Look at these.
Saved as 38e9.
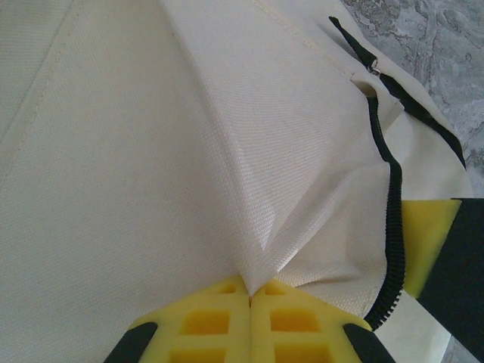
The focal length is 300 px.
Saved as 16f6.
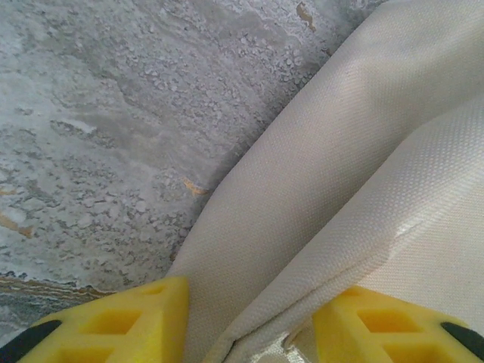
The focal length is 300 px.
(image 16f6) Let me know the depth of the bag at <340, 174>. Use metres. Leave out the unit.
0.102
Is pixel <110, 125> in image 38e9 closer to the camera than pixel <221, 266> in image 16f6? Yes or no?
No
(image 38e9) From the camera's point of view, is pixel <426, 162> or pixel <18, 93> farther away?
pixel <426, 162>
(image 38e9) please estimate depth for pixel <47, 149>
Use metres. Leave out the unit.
0.122
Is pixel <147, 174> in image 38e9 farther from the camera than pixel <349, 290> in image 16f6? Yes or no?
Yes
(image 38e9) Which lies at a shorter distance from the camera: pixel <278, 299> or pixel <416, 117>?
pixel <278, 299>
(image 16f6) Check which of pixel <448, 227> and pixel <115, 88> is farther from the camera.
pixel <448, 227>
